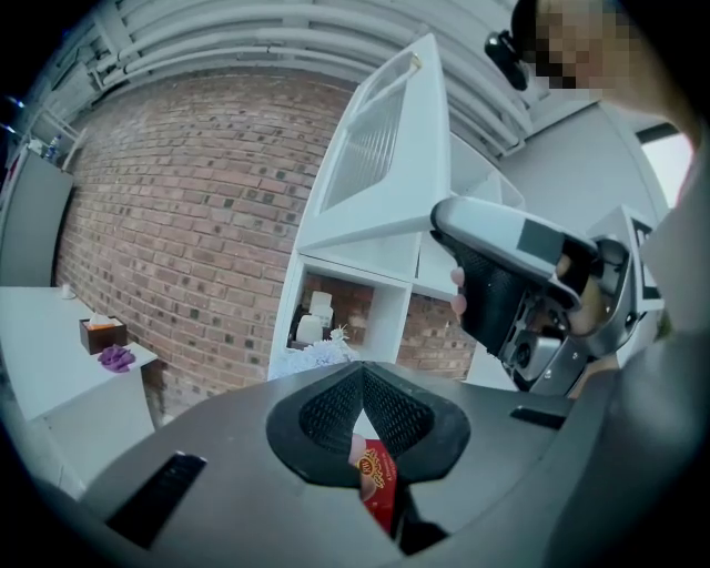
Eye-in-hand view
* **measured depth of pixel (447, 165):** 10.5 cm.
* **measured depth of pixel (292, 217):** 61.6 cm.
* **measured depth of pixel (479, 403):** 5.3 cm.
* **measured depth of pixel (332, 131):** 66.0 cm.
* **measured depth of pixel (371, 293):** 69.9 cm.
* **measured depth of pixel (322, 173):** 33.7 cm.
